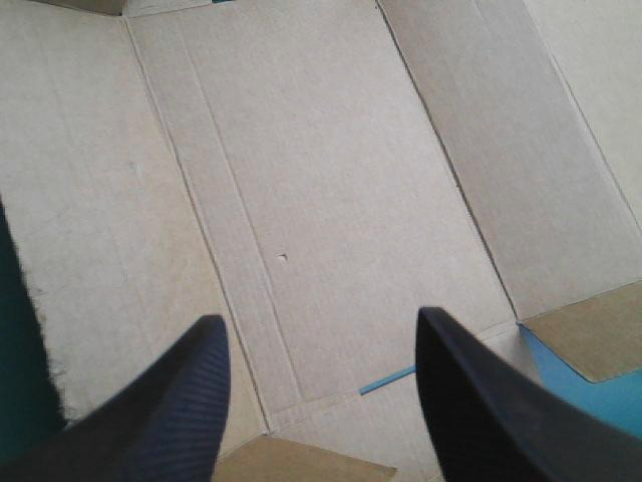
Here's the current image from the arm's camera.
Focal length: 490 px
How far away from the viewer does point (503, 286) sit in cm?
Roughly 34 centimetres

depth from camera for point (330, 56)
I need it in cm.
Roughly 36 centimetres

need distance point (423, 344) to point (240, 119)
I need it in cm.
Roughly 25 centimetres

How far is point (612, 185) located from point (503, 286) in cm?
Roughly 13 centimetres

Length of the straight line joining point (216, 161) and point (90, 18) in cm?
Roughly 12 centimetres

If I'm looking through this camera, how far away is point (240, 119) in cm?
Roughly 33 centimetres

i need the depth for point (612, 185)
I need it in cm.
Roughly 38 centimetres

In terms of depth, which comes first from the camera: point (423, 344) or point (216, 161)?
Point (423, 344)

